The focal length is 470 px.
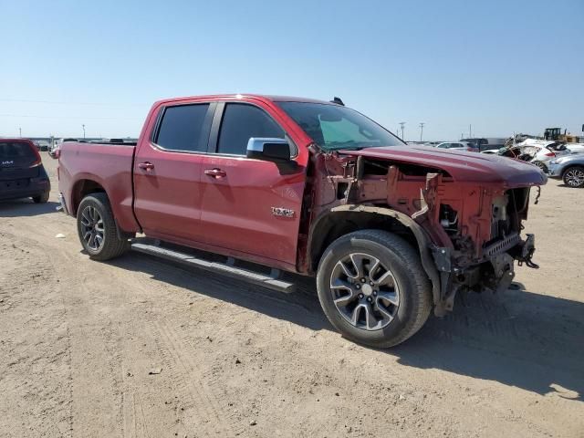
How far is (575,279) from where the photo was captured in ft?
17.7

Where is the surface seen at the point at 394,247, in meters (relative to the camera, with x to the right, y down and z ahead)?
(0.76, 0.21, 3.47)

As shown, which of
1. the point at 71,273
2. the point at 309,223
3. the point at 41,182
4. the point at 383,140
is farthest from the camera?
the point at 41,182

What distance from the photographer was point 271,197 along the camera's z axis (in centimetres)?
410

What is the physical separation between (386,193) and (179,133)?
2.54 metres

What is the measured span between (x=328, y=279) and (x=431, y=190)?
110 cm

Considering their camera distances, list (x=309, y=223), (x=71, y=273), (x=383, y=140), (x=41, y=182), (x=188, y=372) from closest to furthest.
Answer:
(x=188, y=372)
(x=309, y=223)
(x=383, y=140)
(x=71, y=273)
(x=41, y=182)

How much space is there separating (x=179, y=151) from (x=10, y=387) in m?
2.68

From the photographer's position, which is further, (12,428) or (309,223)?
(309,223)

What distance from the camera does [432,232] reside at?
344 centimetres

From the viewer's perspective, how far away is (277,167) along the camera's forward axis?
4012 mm

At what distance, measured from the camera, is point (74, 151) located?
625cm

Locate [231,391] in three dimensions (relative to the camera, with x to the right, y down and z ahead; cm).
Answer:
(-41, 115, 311)

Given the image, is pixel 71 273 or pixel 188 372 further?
pixel 71 273

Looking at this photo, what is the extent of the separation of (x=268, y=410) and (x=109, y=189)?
3839mm

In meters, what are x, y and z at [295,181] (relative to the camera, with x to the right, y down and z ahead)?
(0.03, -0.32, 3.94)

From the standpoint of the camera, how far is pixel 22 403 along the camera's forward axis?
9.71ft

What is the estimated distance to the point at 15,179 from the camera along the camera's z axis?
35.4 feet

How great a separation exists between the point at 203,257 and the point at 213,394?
252 centimetres

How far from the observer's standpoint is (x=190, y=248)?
601 cm

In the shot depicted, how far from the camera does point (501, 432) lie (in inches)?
106

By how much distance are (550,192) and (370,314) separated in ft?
44.5

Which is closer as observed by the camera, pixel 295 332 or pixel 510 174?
pixel 510 174
